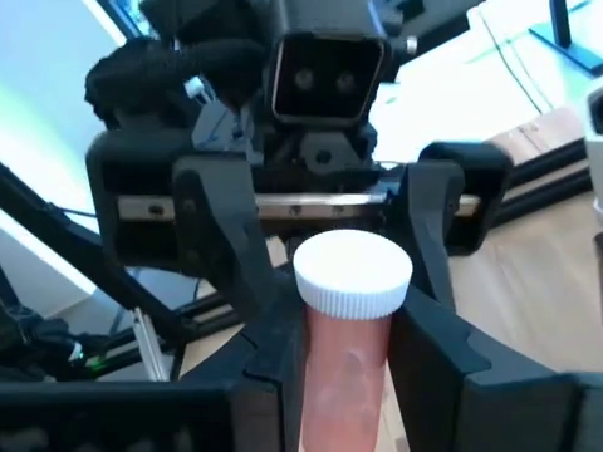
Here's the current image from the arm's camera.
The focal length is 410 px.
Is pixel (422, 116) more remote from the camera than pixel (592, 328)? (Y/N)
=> Y
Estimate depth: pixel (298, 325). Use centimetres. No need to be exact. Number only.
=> 8
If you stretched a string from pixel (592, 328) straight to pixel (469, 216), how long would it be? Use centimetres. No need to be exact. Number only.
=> 30
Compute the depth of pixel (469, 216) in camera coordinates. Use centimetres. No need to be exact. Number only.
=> 18
